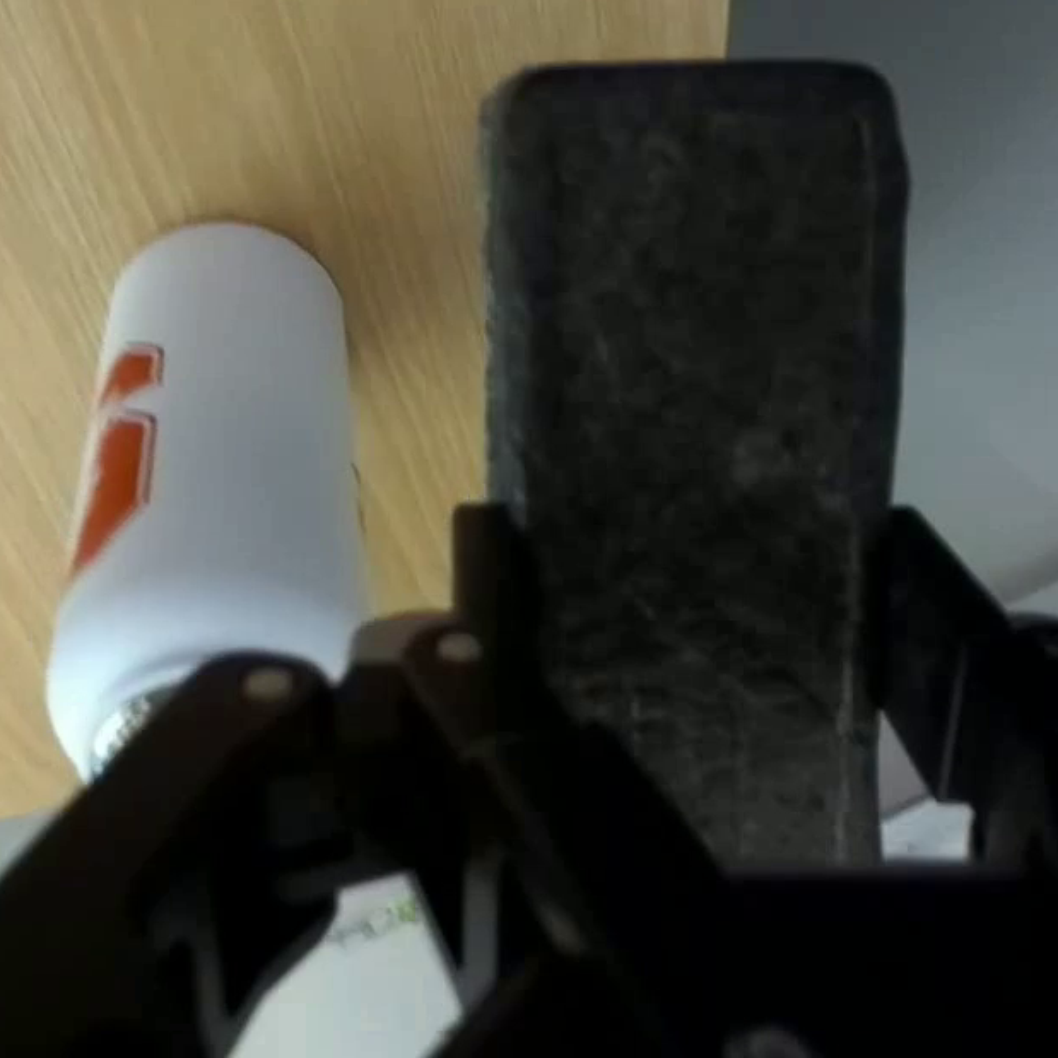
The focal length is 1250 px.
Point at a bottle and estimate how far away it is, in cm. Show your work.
Position in the image: (217, 568)
Edge pixels: (80, 488), (357, 534)
Apparent size = √((357 − 80)² + (534 − 488)²) = 281 px
Actual size ≈ 8.1 cm
Distance from the camera = focal length × actual size ÷ apparent size = 1250 × 8.1 ÷ 281 = 36.0 cm
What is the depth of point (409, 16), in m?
0.432
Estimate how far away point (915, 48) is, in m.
0.795
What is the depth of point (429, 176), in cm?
46.8
